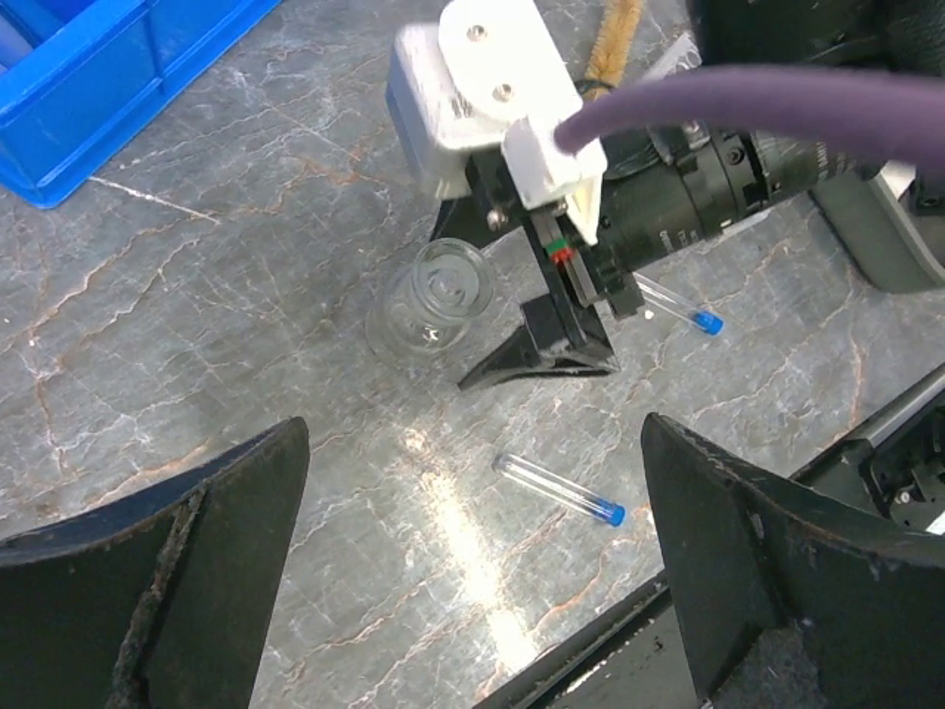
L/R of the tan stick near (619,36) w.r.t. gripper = right
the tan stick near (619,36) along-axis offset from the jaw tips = 36 cm
